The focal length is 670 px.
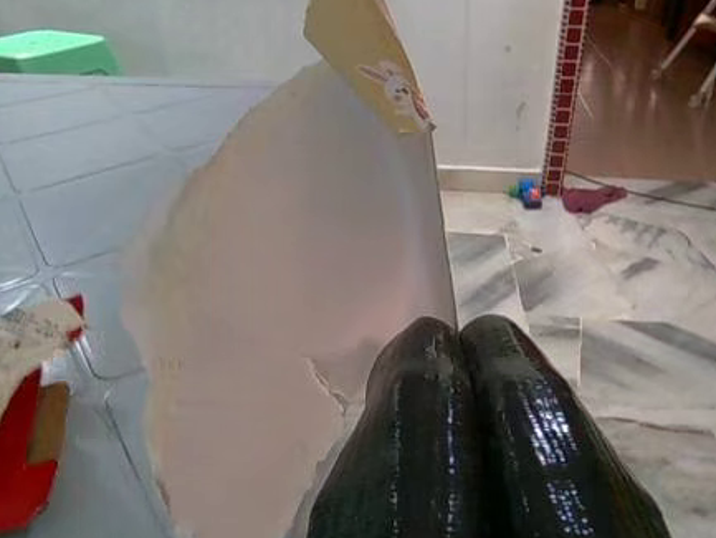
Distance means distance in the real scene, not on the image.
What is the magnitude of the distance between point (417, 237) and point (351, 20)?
0.040 meters

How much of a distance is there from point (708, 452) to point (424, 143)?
1.282 m

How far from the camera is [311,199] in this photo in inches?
5.39

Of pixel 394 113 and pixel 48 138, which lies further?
pixel 48 138

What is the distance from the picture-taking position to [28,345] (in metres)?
0.249

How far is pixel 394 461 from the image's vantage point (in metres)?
0.063

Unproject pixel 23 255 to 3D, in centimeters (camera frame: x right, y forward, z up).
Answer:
(-19.0, 39.3, 0.7)

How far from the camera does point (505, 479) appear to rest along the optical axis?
64mm

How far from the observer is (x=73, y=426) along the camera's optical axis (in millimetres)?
267

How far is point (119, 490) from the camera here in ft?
0.777

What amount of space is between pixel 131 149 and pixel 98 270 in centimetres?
19.8

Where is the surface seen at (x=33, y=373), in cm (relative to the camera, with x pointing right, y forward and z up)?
(-11.8, 25.0, -3.8)

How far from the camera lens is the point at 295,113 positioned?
137 millimetres

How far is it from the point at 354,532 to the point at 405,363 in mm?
22

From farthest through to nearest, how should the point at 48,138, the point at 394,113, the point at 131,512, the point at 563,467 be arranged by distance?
1. the point at 48,138
2. the point at 131,512
3. the point at 394,113
4. the point at 563,467

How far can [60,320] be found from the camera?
0.841 feet

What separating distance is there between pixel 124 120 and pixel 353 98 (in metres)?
0.536

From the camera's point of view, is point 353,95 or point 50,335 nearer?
point 353,95

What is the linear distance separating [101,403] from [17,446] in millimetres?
47

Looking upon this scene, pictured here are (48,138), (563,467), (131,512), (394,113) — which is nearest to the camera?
(563,467)

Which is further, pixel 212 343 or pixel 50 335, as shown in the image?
pixel 50 335

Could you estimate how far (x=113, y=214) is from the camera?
17.36 inches

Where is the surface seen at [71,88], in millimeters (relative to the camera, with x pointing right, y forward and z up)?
(-286, 697, 180)
